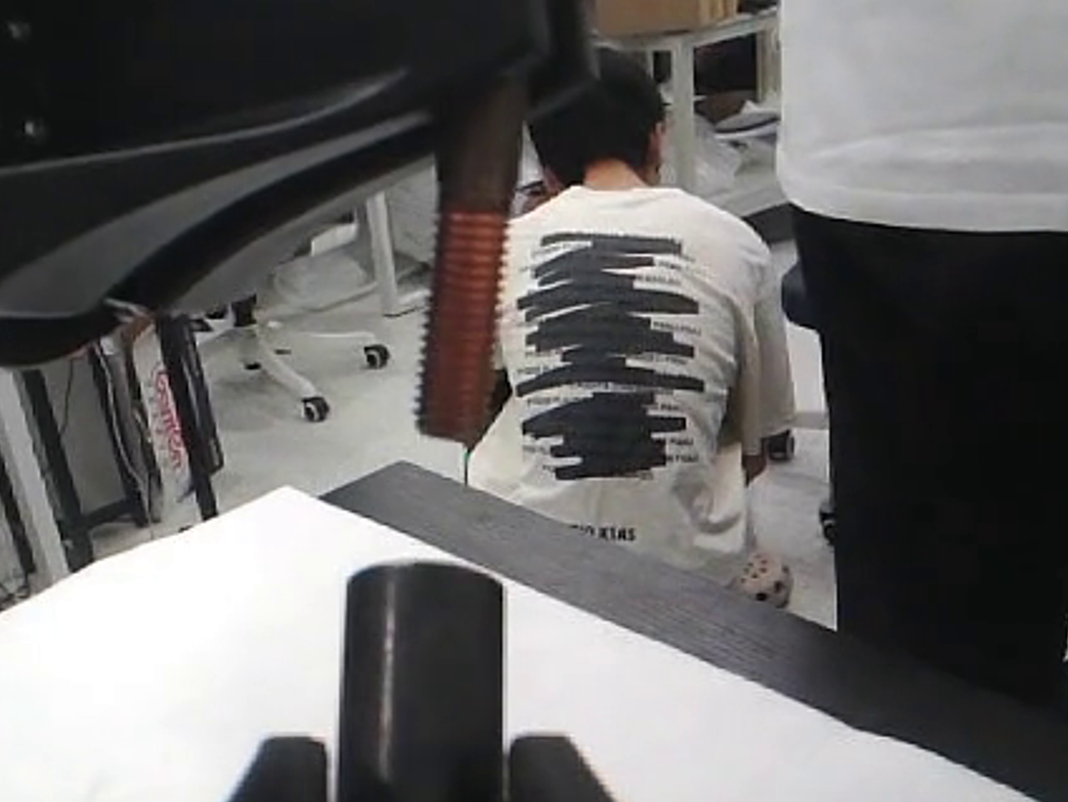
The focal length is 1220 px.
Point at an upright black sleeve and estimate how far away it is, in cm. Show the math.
Pixel: (420, 732)
Opposite edges: (337, 735), (503, 735)
Size in the image = 503 - 337 = 166 px
True size ≈ 1.6 cm
Distance from the camera = focal length × true size / size in the image = 1220 × 1.6 / 166 = 11.8 cm
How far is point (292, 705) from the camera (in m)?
0.578
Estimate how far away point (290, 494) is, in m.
0.802
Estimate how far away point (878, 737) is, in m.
0.499
